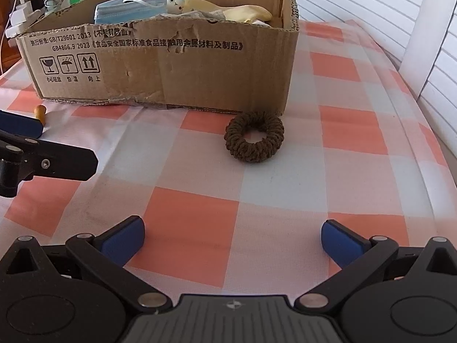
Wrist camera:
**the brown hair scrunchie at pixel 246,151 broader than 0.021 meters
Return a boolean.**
true

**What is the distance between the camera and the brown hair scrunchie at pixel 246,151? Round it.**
About 0.18 meters from the camera.

